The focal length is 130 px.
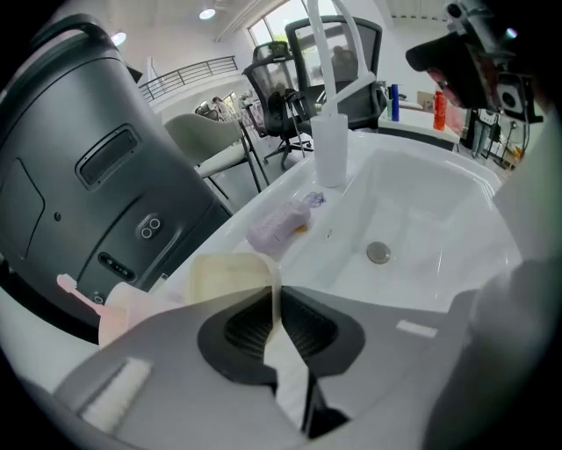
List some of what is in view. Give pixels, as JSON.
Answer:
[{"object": "cream soap", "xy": [231, 276]}, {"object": "sink", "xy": [429, 211]}]

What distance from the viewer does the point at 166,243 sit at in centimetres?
24.1

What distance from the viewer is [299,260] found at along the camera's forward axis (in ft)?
0.541

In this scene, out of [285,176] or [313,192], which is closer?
[313,192]

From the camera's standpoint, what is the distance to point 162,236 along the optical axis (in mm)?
232

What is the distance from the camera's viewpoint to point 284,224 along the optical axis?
172 mm

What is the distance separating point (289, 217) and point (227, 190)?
5.047 feet

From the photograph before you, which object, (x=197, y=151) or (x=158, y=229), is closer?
(x=158, y=229)

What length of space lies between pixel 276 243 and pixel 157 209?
252 mm

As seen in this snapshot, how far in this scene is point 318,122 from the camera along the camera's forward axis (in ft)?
0.510

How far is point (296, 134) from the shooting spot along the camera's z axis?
1.155m

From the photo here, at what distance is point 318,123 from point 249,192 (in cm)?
127.8

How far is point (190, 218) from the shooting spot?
0.930 feet

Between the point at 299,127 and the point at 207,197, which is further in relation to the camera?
the point at 299,127

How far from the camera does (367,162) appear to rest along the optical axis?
24.1cm

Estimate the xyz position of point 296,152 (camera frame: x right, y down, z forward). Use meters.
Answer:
(0.234, -0.888, 1.549)

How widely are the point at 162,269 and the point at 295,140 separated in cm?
172.5

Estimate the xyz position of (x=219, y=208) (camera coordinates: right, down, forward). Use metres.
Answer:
(-0.171, -0.041, 0.367)
